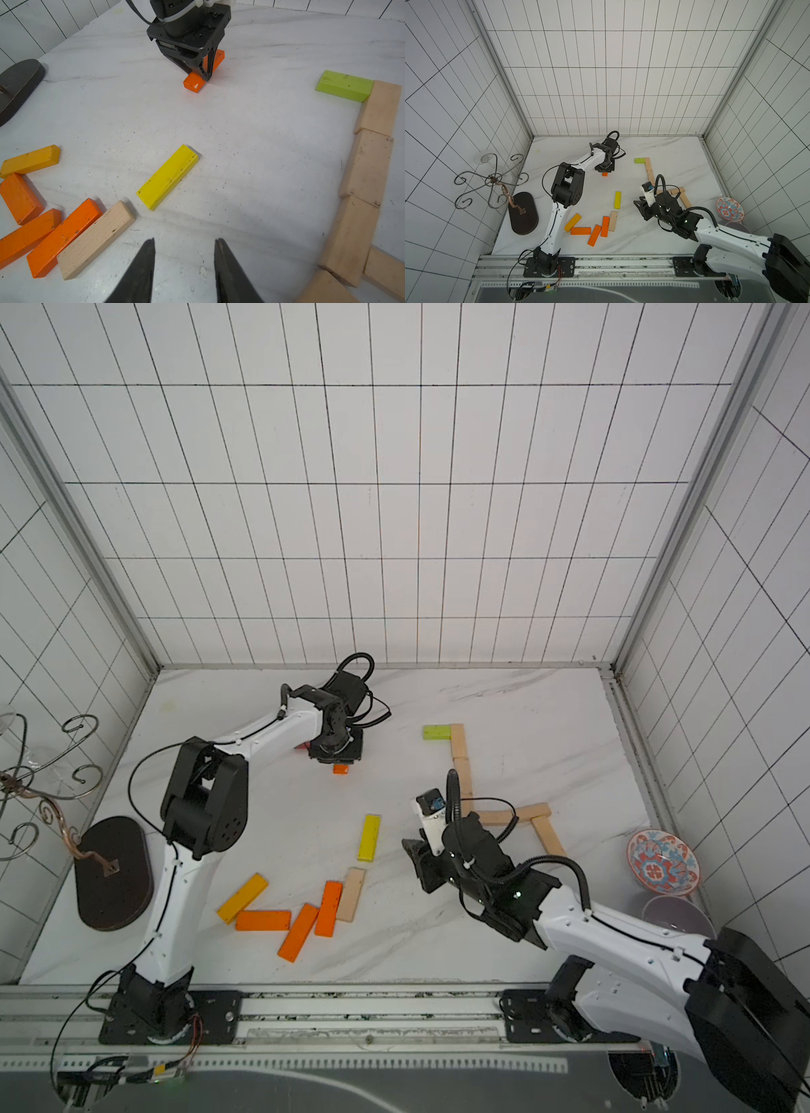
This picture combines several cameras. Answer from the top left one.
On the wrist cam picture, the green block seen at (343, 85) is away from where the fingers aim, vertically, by 6 centimeters up.
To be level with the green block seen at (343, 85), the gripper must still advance 20 centimeters.
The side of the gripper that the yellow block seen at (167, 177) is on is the left.
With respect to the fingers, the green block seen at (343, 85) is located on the right.
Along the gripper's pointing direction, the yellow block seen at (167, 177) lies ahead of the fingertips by 12 centimeters.
